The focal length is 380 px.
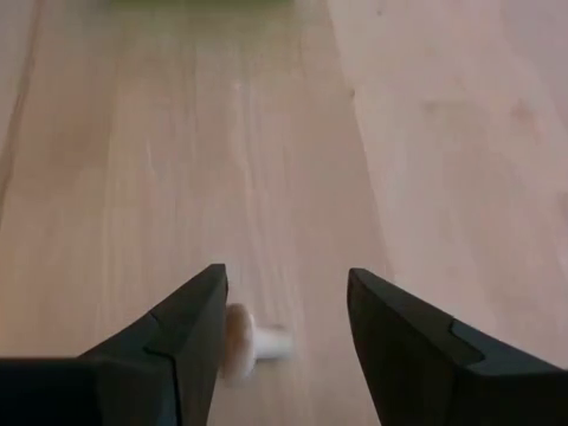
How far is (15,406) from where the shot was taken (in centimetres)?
3.4

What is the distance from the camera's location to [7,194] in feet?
0.577

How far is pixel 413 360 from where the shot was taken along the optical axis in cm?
7.4

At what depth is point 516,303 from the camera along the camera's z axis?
19.9 centimetres

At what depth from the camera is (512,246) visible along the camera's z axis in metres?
0.213

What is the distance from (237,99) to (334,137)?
2.40 inches

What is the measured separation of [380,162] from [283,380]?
128 mm

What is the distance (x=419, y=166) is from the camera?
0.226 metres

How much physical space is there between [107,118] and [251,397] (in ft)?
0.526

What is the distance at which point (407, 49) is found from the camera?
268 millimetres

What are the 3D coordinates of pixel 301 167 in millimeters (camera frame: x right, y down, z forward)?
(9, -25, 212)

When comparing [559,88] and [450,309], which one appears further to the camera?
[559,88]

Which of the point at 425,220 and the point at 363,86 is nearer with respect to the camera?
the point at 425,220

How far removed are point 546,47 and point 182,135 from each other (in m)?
0.271

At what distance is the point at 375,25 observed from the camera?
0.896ft

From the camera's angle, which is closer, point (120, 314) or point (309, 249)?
point (120, 314)

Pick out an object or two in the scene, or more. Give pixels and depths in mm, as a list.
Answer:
- counter (443, 154): 233 mm

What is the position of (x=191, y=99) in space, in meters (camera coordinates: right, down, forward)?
(-0.054, -0.066, 0.219)
